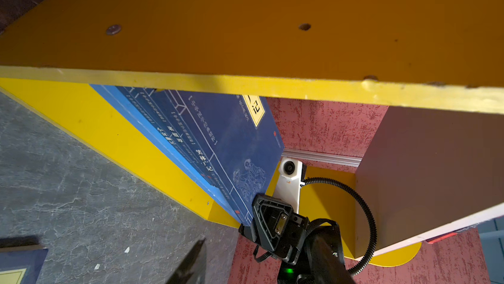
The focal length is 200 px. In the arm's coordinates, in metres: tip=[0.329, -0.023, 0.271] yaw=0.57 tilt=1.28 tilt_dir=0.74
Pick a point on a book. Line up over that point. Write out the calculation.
Book: pixel (19, 261)
Where the gripper would land: left of the image
Offset right in the image ≈ 0.013 m
Offset up in the image ≈ -0.094 m
Image right, in the arm's axes = (cos(yaw), sin(yaw)) = (cos(0.57), sin(0.57)) = (0.842, 0.540)
Image up, in the arm's axes = (-sin(yaw), cos(yaw)) = (-0.540, 0.842)
Move = offset right × image right + offset up × image up = 0.013 × (0.842, 0.540) + (-0.094) × (-0.540, 0.842) = (0.062, -0.072) m
Target = tip + move = (0.329, -0.023) + (0.062, -0.072) = (0.391, -0.095) m
Length of the move = √(0.062² + (-0.072)²) = 0.095 m
Lined up before the move (within 0.02 m)? 0.095 ≥ 0.02, so no
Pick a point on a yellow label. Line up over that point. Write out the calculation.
Yellow label: pixel (255, 115)
Where the gripper would land: left of the image
Offset right in the image ≈ 0.167 m
Offset up in the image ≈ 0.024 m
Image right, in the arm's axes = (cos(yaw), sin(yaw)) = (cos(0.57), sin(0.57)) = (0.842, 0.540)
Image up, in the arm's axes = (-sin(yaw), cos(yaw)) = (-0.540, 0.842)
Move = offset right × image right + offset up × image up = 0.167 × (0.842, 0.540) + 0.024 × (-0.540, 0.842) = (0.128, 0.110) m
Target = tip + move = (0.329, -0.023) + (0.128, 0.110) = (0.457, 0.087) m
Length of the move = √(0.128² + 0.110²) = 0.169 m
Lined up before the move (within 0.02 m)? 0.169 ≥ 0.02, so no
